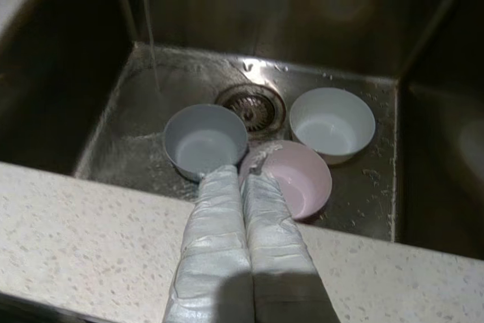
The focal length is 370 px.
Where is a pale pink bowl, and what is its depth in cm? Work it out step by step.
Location: (295, 165)
Edges: (277, 141), (321, 208)
Size in pixels = √((321 − 277)² + (208 − 141)²) = 80 px
Physical size ≈ 11.1 cm
Depth = focal length × physical size / size in pixels = 370 × 11.1 / 80 = 51.3 cm
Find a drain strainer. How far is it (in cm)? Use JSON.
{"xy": [250, 100], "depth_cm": 59.2}
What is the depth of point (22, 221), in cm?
27.2
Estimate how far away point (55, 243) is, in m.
0.262
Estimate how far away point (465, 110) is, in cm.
38.9
